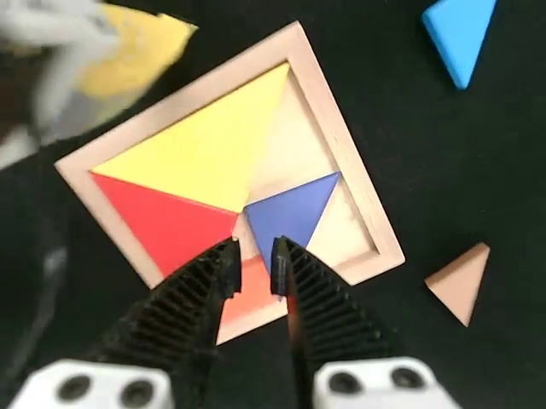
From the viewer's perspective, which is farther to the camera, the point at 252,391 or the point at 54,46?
the point at 252,391

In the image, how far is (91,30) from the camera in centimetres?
16.1

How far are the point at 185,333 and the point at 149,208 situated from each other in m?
0.108

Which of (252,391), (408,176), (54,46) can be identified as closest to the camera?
(54,46)

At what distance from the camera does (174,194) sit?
0.185 metres

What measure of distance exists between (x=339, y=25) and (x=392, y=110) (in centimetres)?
4.5

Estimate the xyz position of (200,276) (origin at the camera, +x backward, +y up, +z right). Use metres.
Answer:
(-0.113, -0.023, -0.020)

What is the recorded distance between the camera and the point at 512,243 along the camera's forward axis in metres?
0.210

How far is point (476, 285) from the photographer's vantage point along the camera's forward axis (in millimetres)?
209

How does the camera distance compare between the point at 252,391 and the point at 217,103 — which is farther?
the point at 252,391

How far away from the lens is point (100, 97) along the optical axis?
0.563ft

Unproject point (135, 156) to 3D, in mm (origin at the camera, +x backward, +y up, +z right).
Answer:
(-178, 19, -61)

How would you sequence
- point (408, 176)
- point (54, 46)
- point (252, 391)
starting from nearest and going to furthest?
point (54, 46) → point (408, 176) → point (252, 391)

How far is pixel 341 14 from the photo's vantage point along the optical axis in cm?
16.4

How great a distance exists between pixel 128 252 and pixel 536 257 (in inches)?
8.65

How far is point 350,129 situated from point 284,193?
44 mm

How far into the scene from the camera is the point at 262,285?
21.1 centimetres

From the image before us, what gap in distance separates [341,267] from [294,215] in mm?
41

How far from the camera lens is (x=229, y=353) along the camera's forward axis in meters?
0.228

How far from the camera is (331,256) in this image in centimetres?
20.6

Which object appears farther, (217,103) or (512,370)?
(512,370)

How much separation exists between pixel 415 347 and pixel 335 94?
15.9 centimetres

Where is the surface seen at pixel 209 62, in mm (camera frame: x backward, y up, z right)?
(-168, 59, -25)
